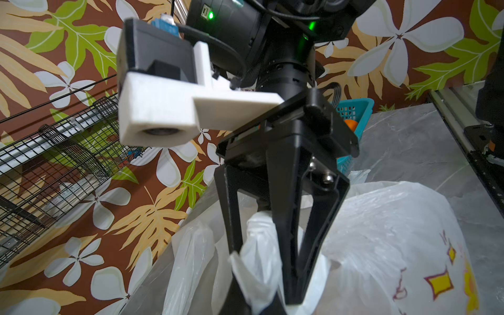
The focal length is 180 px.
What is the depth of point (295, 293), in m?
0.09
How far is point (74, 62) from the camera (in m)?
0.43
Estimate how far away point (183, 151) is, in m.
0.67
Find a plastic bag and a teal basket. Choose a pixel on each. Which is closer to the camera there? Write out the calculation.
Plastic bag: pixel (195, 251), depth ≈ 28.5 cm
Teal basket: pixel (356, 109), depth ≈ 50.3 cm
Compare the depths: 28.5 < 50.3
Answer: plastic bag
